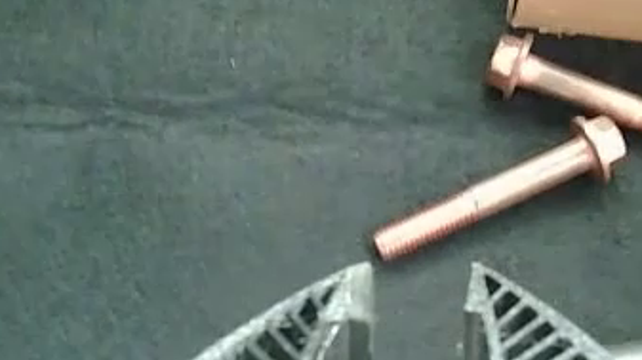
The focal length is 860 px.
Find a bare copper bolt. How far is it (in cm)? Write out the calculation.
Pixel: (597, 147)
Edges: (387, 224), (621, 137)
Span in pixels = √((621 - 387)² + (224 - 137)²) = 250 px
Actual span ≈ 6.6 cm
Distance = focal length × actual span / span in pixels = 860 × 6.6 / 250 = 22.7 cm
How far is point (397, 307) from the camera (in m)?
0.223
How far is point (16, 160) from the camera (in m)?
0.233
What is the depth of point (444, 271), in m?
0.227
